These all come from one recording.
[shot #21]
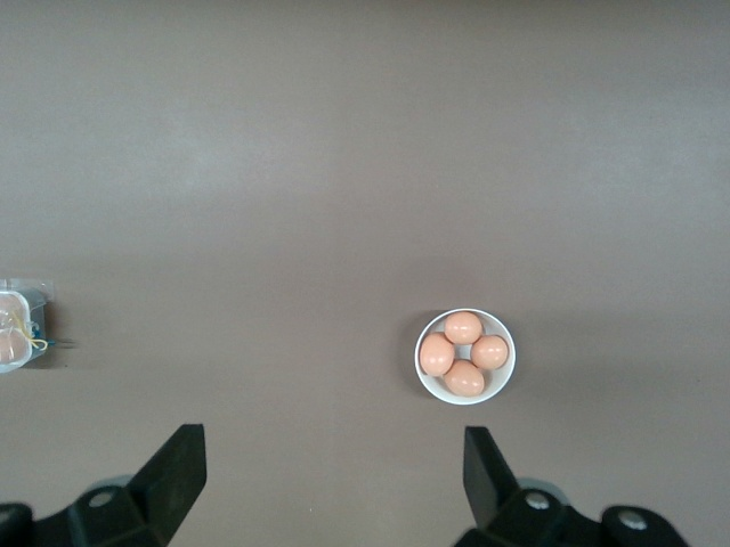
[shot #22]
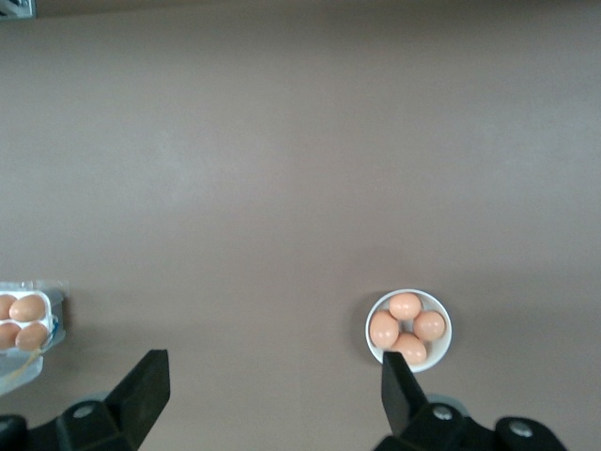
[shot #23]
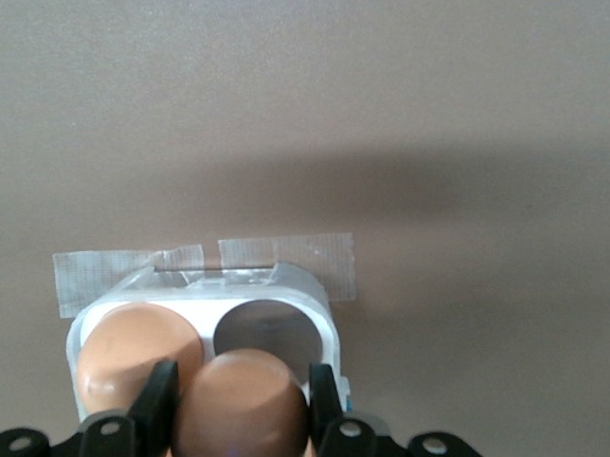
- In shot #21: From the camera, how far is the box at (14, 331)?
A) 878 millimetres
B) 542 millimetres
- B) 542 millimetres
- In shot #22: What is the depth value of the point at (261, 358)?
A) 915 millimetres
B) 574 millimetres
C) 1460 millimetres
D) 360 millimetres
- B) 574 millimetres
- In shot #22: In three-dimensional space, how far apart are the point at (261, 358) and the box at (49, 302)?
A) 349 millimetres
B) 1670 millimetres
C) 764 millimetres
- A) 349 millimetres
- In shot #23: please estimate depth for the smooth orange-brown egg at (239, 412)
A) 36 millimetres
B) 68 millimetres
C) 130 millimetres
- C) 130 millimetres
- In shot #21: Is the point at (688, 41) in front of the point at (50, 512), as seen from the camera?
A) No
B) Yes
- B) Yes
